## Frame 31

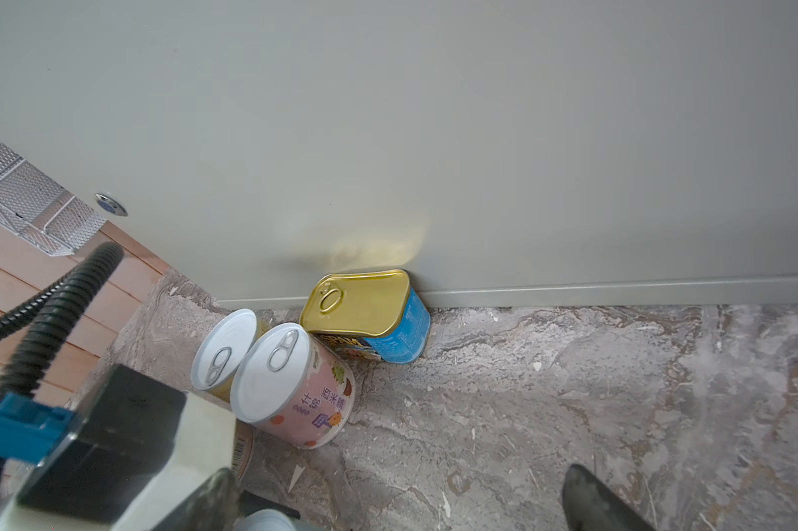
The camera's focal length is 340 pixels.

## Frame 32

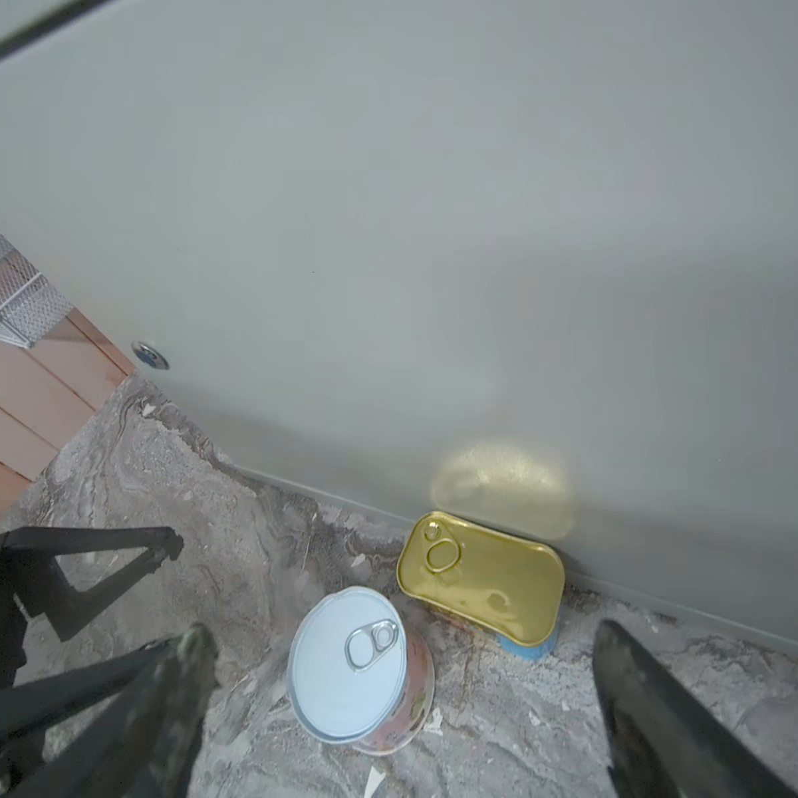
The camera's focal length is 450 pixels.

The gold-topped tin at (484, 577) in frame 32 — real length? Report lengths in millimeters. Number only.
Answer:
101
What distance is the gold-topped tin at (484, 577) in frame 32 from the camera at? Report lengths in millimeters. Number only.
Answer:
272
